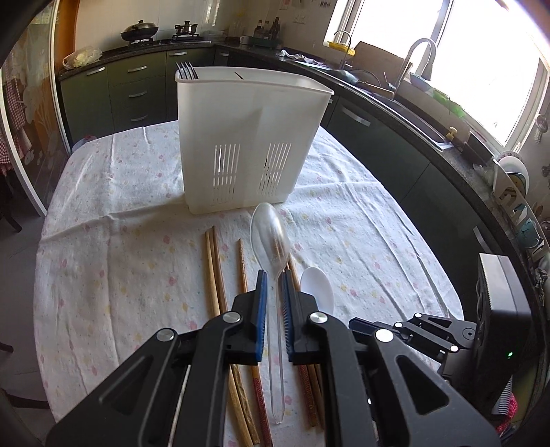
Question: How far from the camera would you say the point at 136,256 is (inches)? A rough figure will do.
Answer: Roughly 7 inches

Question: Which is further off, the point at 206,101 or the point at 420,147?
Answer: The point at 420,147

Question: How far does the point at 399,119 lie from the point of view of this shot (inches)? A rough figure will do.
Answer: Roughly 21 inches

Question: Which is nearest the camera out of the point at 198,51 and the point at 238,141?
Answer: The point at 238,141

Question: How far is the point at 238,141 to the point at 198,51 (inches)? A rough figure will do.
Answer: Roughly 67 inches

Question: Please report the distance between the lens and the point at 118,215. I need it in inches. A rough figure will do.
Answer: Roughly 8 inches

